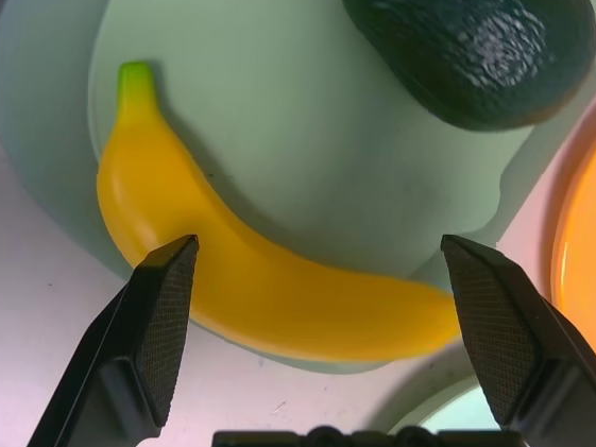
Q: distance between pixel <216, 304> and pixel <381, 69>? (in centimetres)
11.3 centimetres
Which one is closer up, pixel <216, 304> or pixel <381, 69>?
pixel <216, 304>
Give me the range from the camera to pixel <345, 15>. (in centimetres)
16.4 centimetres
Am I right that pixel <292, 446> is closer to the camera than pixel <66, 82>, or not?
yes
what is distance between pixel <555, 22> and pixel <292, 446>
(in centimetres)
16.2 centimetres
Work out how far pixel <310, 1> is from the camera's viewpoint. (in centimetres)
15.9 centimetres
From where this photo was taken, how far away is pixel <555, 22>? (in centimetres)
14.7 centimetres
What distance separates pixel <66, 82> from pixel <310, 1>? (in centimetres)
9.5 centimetres
